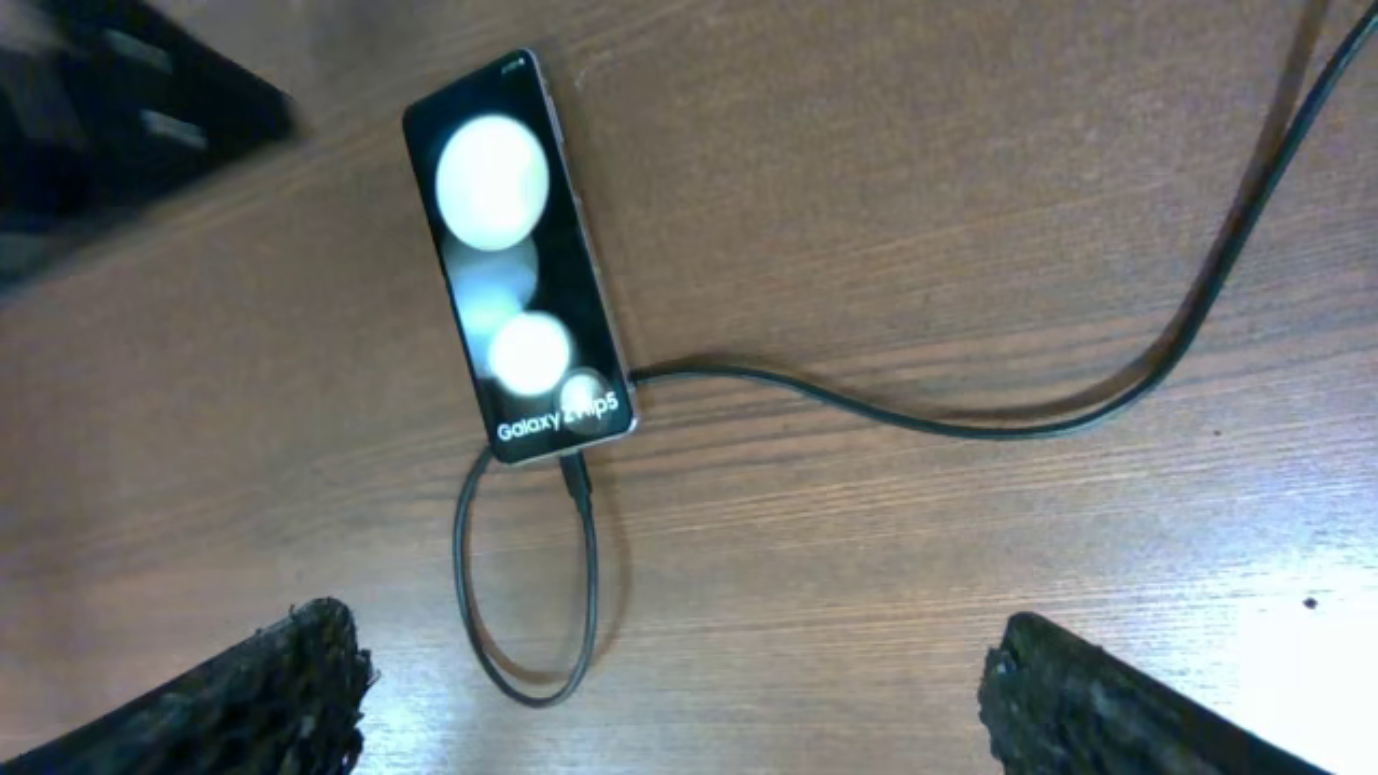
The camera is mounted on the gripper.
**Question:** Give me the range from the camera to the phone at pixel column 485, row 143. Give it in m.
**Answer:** roughly 0.295 m

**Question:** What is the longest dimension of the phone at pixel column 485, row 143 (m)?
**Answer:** roughly 0.166 m

